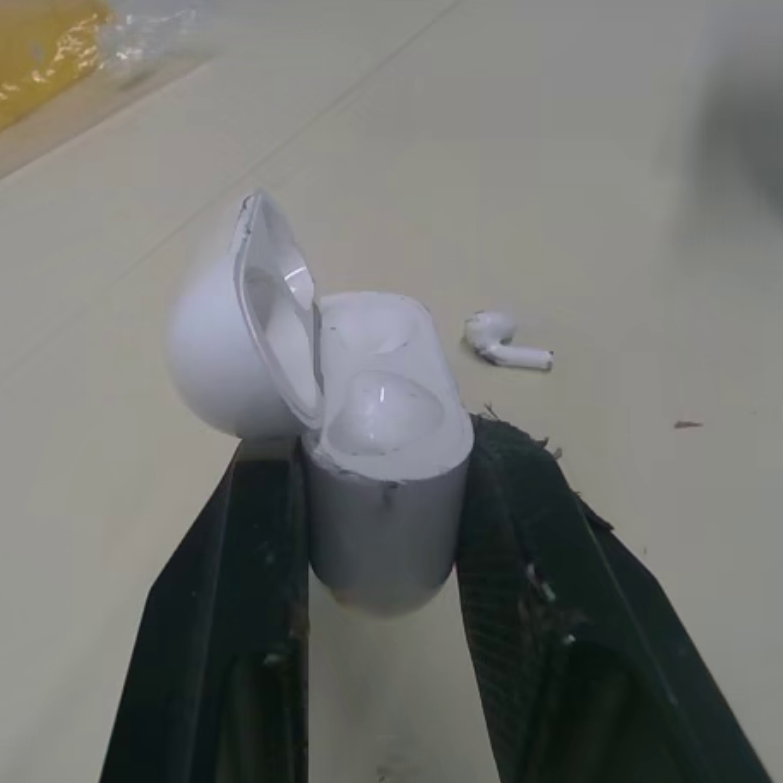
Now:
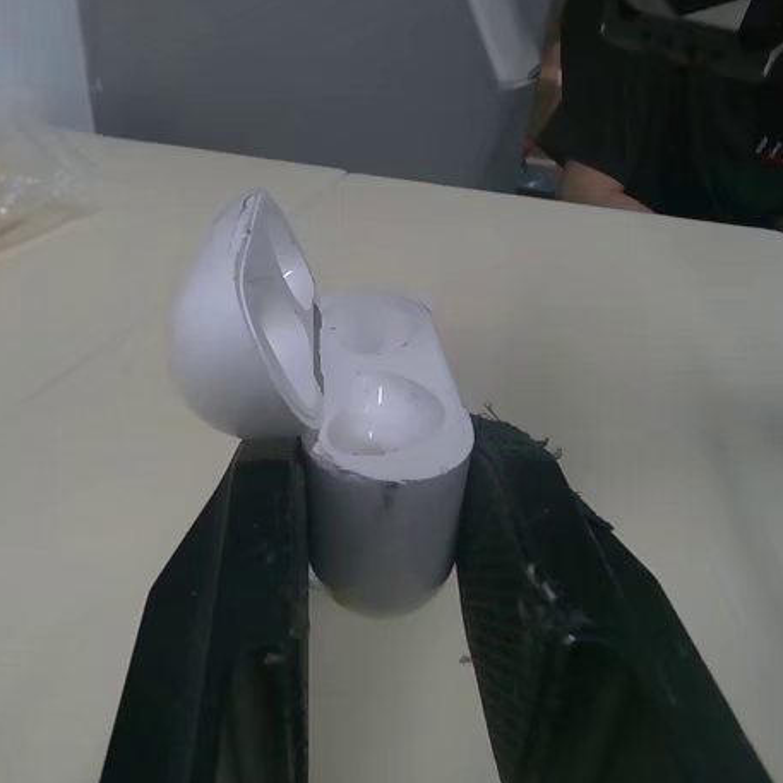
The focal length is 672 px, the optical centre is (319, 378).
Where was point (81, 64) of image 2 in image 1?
out of view
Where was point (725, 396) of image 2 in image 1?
out of view
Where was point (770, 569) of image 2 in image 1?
out of view
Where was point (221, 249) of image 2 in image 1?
on the gripper
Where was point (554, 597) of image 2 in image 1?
on the gripper
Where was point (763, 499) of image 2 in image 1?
out of view
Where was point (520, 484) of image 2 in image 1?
on the gripper
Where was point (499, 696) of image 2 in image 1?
on the gripper
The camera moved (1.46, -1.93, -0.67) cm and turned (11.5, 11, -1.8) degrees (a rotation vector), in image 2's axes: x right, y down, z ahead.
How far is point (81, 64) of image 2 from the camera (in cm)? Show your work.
Same point in image 1: out of view, so can't triangulate
Depth by eye ~ 85.4 cm
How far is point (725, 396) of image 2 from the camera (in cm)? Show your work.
Same point in image 1: out of view, so can't triangulate
Depth by eye ~ 31.7 cm
